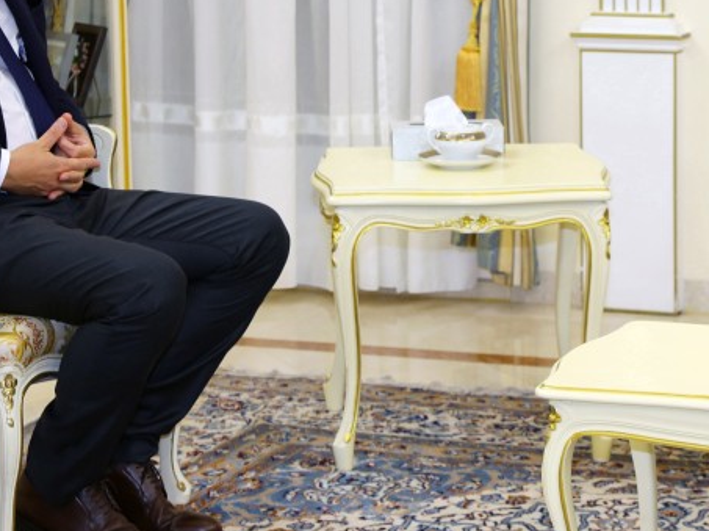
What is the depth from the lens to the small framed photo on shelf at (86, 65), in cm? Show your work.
Edges: (95, 23), (78, 106)
Actual size across the line of sight ≈ 24.4 cm
Apparent size = √((95 − 78)² + (106 − 23)²) = 85 px
Focal length ≈ 1760 px
Distance from the camera = focal length × actual size ÷ apparent size = 1760 × 24.4 ÷ 85 = 505.2 cm
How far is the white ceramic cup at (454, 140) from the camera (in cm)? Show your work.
Edges: (431, 148), (487, 138)
Actual size across the line of sight ≈ 12.2 cm
Apparent size = √((487 − 431)² + (148 − 138)²) = 57 px
Distance from the camera = focal length × actual size ÷ apparent size = 1760 × 12.2 ÷ 57 = 376.7 cm
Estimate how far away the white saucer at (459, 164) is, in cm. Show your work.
Edges: (420, 160), (496, 162)
Actual size across the line of sight ≈ 16.5 cm
Apparent size = √((496 − 420)² + (162 − 160)²) = 76 px
Distance from the camera = focal length × actual size ÷ apparent size = 1760 × 16.5 ÷ 76 = 382.1 cm
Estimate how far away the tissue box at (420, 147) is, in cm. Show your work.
Edges: (390, 141), (505, 138)
Actual size across the line of sight ≈ 25.6 cm
Apparent size = √((505 − 390)² + (141 − 138)²) = 115 px
Distance from the camera = focal length × actual size ÷ apparent size = 1760 × 25.6 ÷ 115 = 391.8 cm
